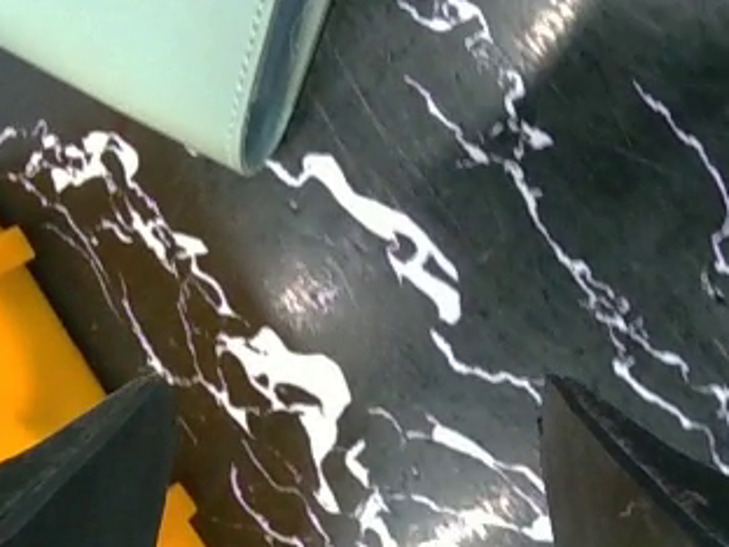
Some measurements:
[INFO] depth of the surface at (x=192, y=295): 0.250m.
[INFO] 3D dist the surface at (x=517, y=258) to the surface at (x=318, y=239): 0.050m.
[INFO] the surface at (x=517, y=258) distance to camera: 0.208m.
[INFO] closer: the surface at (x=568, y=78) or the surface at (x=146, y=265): The surface at (x=568, y=78).
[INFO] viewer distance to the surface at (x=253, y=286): 0.241m.
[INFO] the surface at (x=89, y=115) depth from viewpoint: 0.242m.
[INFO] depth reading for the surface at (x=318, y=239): 0.227m.
